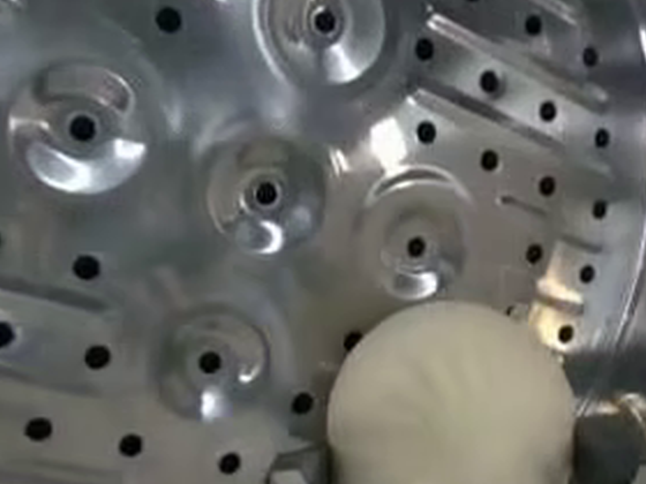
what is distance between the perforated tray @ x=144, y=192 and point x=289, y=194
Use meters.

Roughly 0.040 meters.

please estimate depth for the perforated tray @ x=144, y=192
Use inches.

Roughly 8.3 inches.

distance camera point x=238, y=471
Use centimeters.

Roughly 25.1 centimeters.

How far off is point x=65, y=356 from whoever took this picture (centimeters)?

Roughly 21.0 centimeters.

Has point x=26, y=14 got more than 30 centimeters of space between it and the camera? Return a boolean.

False

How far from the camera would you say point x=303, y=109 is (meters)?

Roughly 0.220 meters.

